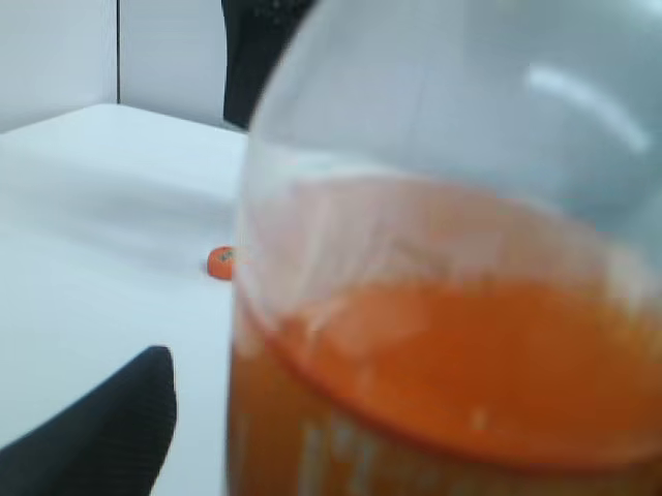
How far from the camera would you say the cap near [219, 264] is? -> It's 36.3 centimeters away.
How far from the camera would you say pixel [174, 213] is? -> It's 43.9 centimeters away.
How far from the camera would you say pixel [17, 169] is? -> It's 45.5 centimeters away.
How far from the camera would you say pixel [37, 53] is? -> It's 56.1 centimeters away.
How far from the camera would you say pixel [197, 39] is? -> It's 64.0 centimeters away.
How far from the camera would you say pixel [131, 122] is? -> It's 62.0 centimeters away.
